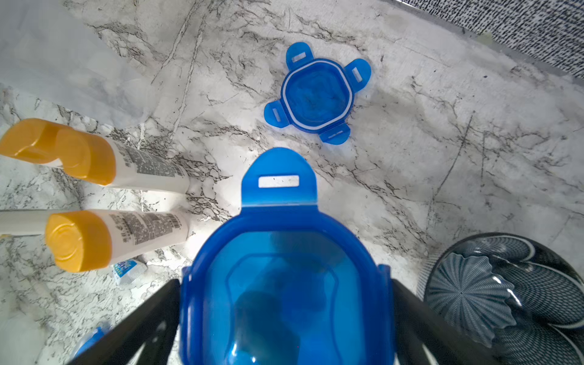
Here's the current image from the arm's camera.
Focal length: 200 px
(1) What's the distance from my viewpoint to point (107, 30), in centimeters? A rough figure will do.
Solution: 30
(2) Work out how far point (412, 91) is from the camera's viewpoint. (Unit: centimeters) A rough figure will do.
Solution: 24
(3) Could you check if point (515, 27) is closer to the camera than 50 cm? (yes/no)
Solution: Yes.
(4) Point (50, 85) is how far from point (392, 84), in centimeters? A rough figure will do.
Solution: 34
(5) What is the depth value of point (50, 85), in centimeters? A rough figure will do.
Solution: 18
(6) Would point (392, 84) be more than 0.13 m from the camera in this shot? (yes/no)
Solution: Yes.
